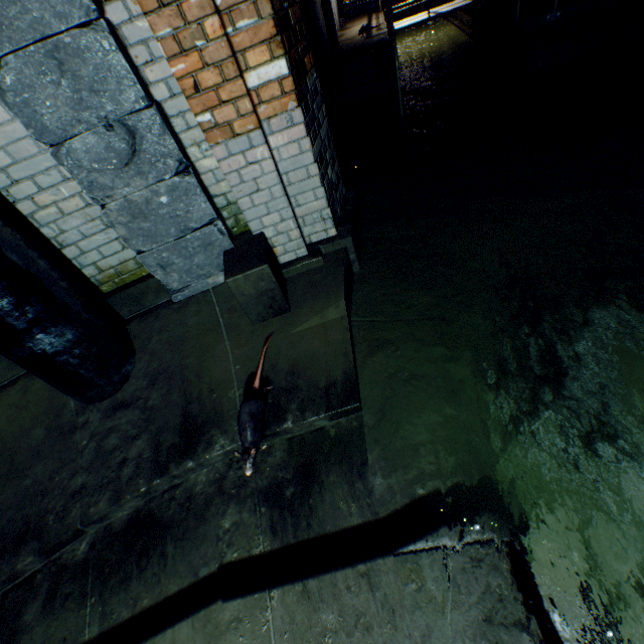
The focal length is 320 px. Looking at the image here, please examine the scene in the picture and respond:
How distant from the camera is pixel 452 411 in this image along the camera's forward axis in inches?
78.3

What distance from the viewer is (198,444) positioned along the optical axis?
2.12 metres

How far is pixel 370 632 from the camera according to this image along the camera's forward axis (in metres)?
1.38

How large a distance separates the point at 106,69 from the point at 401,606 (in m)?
2.99

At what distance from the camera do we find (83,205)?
224cm

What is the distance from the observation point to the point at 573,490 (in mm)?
1669

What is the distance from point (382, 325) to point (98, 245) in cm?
226

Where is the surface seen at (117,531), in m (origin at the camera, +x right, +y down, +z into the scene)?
(-1.27, 1.30, 1.99)

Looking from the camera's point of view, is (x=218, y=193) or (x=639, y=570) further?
(x=218, y=193)

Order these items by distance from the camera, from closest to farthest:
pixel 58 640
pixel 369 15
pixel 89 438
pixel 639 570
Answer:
1. pixel 639 570
2. pixel 58 640
3. pixel 89 438
4. pixel 369 15

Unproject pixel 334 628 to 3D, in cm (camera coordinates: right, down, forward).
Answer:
(6, 135, 142)

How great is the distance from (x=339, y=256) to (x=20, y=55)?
2.16 meters

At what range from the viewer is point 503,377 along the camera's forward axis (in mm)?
2174

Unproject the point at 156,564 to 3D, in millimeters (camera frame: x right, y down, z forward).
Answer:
(-927, 1356, 1804)

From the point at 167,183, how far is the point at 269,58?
100cm

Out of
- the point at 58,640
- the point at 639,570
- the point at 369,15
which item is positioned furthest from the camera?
the point at 369,15

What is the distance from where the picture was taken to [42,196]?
2.13m

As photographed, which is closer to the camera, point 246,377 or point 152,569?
point 152,569

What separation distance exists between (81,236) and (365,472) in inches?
100

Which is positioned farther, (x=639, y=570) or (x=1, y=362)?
(x=1, y=362)

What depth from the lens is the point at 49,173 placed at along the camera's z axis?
81.5 inches

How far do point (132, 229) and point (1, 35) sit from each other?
104cm

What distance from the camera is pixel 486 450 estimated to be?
191 centimetres
